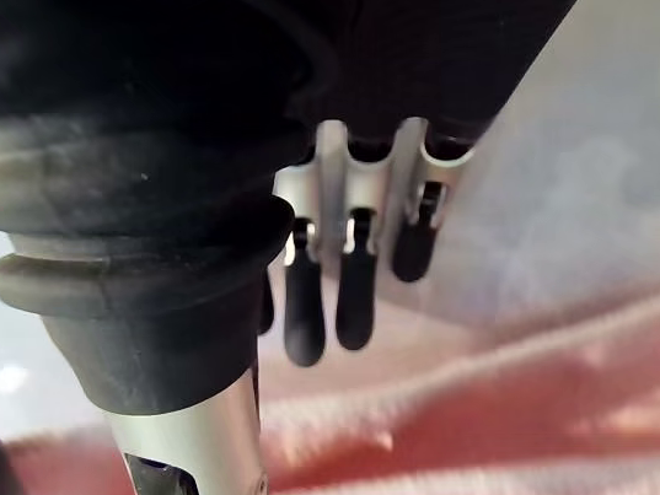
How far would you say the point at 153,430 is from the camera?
0.061 metres

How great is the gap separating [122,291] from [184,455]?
32 mm

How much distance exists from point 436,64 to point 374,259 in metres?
0.068

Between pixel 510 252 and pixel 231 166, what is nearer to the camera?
pixel 231 166

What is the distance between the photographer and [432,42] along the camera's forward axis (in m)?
0.065

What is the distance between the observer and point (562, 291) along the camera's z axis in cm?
15.1

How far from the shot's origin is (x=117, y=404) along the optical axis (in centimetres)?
5.9

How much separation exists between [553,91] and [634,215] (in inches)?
2.46

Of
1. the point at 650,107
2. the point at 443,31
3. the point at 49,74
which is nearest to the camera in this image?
the point at 49,74

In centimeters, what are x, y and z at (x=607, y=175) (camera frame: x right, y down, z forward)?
(10.6, -2.7, 14.3)

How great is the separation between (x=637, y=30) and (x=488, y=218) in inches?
3.09

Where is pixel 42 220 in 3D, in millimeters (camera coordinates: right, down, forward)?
(-39, -4, 50)

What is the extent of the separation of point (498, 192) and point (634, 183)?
56 mm

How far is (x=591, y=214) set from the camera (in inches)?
5.77

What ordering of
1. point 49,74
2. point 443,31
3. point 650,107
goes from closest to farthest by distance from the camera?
point 49,74 → point 443,31 → point 650,107

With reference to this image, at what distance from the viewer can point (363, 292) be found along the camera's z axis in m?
0.129

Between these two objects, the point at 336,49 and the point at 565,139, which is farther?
the point at 565,139

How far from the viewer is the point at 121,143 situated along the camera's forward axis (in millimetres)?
48

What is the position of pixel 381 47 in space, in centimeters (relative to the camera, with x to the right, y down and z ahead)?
(0.9, -3.3, 6.4)

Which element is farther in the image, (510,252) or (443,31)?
(510,252)

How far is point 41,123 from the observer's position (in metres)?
0.045

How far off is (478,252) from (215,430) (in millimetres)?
116

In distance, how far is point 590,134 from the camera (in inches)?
5.42
